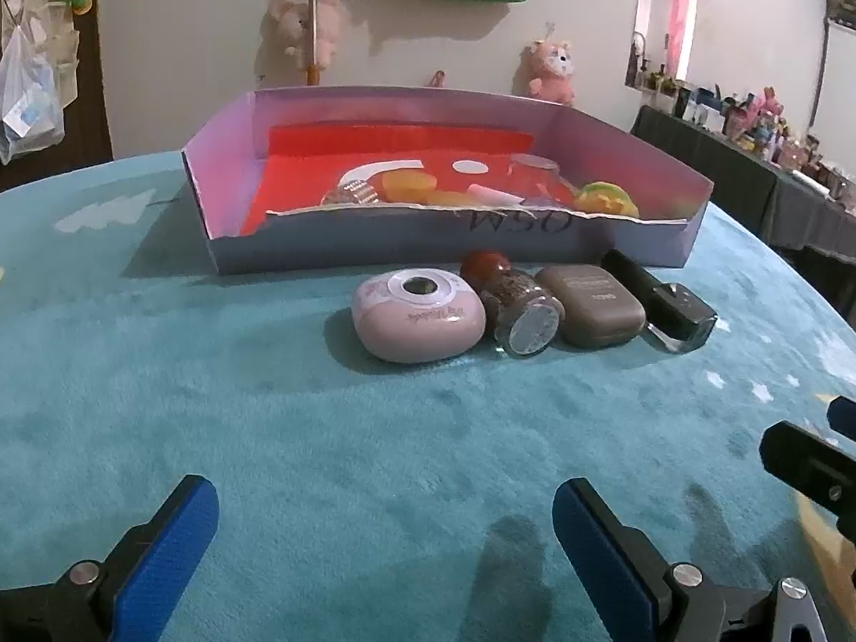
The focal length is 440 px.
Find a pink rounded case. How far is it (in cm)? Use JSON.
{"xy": [417, 324], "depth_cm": 15.4}
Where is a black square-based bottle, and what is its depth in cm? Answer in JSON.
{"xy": [664, 305], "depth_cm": 18.3}
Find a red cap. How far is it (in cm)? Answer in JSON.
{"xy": [485, 266], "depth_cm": 18.5}
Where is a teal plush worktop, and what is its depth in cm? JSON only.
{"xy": [174, 404], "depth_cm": 14.7}
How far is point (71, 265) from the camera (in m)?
0.223
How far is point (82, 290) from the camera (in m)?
0.201
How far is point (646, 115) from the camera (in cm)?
115.0
